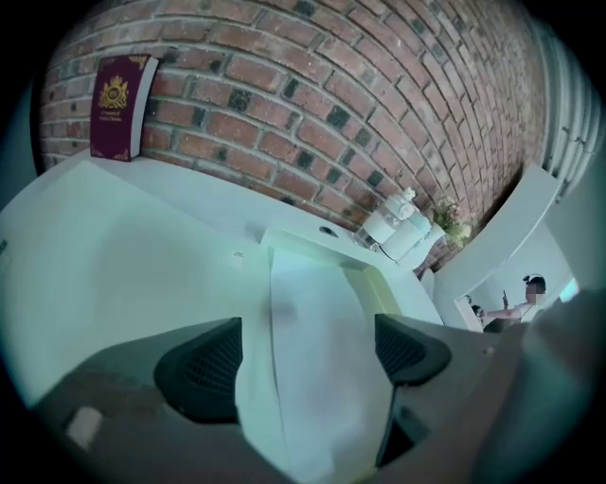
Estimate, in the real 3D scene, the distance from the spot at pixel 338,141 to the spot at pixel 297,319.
about 348 mm
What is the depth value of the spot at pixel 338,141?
about 272 mm
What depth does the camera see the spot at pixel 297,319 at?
about 163 mm
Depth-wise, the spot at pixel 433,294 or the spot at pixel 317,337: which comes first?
the spot at pixel 317,337
